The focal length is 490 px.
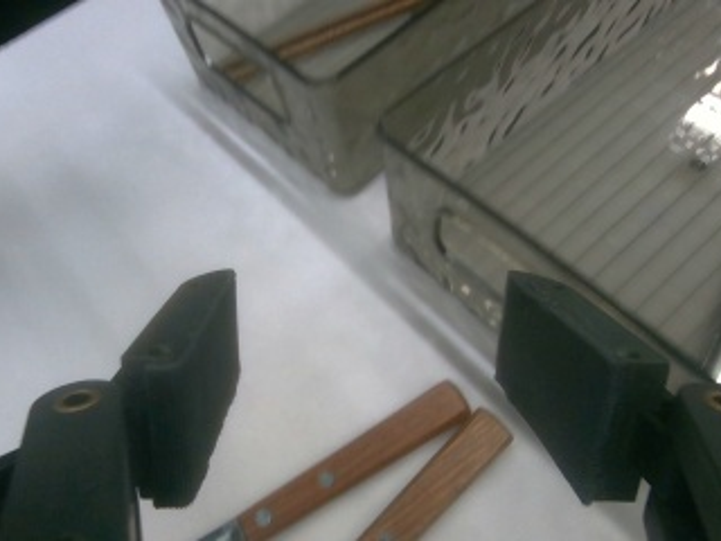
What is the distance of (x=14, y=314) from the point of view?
244mm

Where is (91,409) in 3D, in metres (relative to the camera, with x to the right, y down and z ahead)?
(-0.035, 0.018, 0.061)

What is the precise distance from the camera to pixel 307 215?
25.5cm

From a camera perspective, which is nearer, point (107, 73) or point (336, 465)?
point (336, 465)

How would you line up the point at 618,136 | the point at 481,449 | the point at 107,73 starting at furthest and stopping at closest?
1. the point at 107,73
2. the point at 618,136
3. the point at 481,449

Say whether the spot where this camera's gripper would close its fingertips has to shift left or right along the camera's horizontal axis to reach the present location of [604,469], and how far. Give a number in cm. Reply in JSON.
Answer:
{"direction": "right", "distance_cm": 3.5}

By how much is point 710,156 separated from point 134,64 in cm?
34.5

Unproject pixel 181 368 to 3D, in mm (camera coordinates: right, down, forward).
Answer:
(-25, 14, 66)

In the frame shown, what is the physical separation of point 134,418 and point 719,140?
11.21 inches

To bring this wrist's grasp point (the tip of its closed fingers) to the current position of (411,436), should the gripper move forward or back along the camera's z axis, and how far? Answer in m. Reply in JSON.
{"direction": "forward", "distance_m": 0.077}

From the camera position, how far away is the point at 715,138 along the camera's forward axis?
248 millimetres

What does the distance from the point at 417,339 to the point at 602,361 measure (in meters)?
0.147

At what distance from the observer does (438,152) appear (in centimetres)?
22.3

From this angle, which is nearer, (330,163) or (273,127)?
(330,163)

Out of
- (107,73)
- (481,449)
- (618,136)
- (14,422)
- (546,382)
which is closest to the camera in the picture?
(546,382)

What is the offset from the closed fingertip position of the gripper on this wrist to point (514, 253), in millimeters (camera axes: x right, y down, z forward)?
(47, -12, 44)

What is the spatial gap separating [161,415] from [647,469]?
2.68 inches

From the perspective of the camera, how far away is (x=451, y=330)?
0.217 meters

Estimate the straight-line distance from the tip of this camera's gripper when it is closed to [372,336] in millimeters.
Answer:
110

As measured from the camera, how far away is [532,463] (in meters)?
0.190

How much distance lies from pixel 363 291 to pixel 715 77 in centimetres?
21.4

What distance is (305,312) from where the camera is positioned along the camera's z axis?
0.750ft

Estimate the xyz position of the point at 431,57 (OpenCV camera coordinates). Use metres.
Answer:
(0.031, -0.095, 0.221)

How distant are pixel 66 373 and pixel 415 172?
18.9cm

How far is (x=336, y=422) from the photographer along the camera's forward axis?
20.4 centimetres

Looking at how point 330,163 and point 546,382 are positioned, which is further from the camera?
point 330,163

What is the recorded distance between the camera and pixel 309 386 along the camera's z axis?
0.212 m
